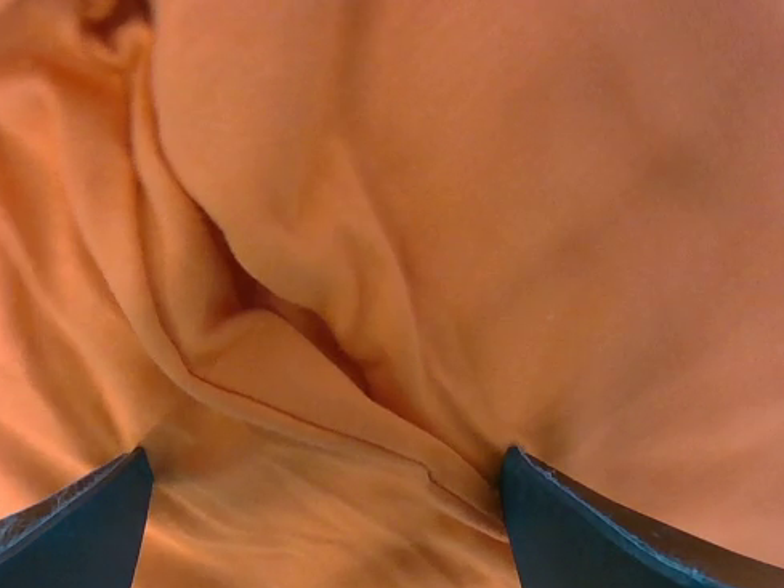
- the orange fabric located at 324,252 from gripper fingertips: 5.4 cm
